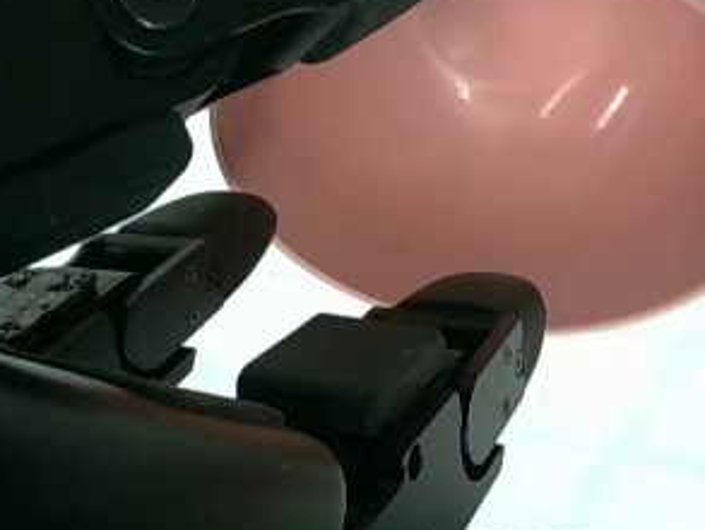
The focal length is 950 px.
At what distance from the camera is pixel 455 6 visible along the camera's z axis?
8.87 inches

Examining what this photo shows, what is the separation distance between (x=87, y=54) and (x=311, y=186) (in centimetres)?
14.7

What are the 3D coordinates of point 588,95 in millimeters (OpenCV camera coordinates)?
(59, -43, 237)

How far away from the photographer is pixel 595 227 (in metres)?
0.240

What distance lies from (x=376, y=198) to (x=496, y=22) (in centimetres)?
5.3

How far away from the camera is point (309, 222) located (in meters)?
0.229

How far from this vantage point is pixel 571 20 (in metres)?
0.223

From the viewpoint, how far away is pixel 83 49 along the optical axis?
0.081 metres

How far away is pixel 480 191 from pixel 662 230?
0.158 feet

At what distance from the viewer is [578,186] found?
0.798 feet

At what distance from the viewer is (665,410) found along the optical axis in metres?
0.363

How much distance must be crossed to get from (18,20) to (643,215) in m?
0.183

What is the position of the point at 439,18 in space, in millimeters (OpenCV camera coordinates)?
(21, -60, 228)

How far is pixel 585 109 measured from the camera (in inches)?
9.41

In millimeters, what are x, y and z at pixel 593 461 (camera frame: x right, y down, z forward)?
(102, 83, 404)

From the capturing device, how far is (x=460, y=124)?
246 millimetres

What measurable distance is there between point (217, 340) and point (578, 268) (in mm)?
179
